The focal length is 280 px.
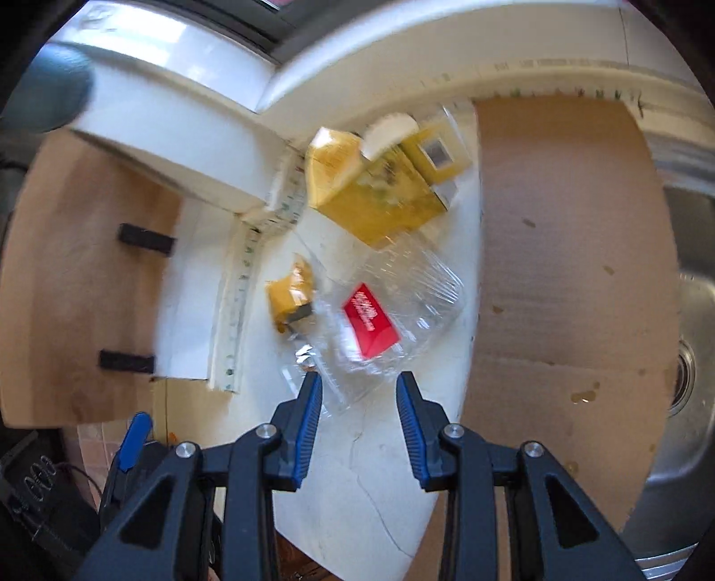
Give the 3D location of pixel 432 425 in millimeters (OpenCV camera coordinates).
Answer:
(24, 39, 81)

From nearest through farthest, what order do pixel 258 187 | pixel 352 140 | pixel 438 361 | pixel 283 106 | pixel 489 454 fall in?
pixel 489 454 → pixel 438 361 → pixel 352 140 → pixel 283 106 → pixel 258 187

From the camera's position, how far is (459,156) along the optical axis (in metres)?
0.16

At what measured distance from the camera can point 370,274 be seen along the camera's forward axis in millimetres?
254

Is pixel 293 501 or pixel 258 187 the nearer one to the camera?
pixel 293 501

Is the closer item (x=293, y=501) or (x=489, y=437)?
(x=489, y=437)

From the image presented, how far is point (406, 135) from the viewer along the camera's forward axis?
0.15 meters

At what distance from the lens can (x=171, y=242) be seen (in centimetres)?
26.3

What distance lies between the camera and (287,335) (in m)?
0.32

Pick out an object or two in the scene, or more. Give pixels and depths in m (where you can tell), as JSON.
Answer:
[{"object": "brown board", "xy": [571, 267], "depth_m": 0.140}, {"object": "steel sink", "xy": [688, 335]}]

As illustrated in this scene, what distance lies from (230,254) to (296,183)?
14.3 centimetres

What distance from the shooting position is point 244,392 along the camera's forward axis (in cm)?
36.2

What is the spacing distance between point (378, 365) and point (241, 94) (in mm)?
366

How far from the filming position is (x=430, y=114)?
0.23 metres

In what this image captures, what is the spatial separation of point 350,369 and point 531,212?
20.4 cm

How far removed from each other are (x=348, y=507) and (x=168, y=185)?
0.42 metres

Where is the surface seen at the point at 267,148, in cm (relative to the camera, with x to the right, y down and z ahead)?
(-12.3, -21.4, 31.0)

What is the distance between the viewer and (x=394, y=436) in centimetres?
20.9
